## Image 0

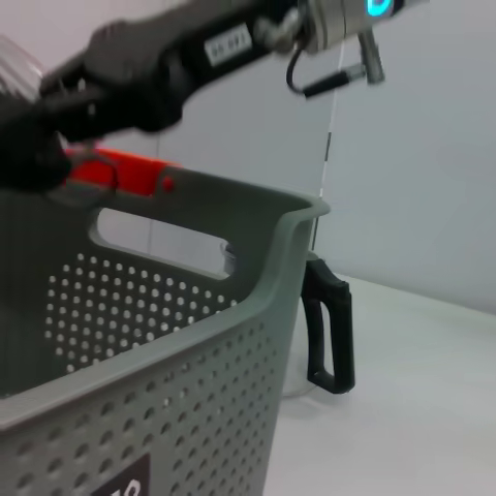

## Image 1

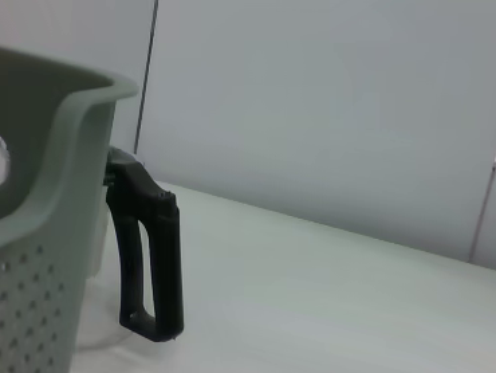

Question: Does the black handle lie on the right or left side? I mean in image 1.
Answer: left

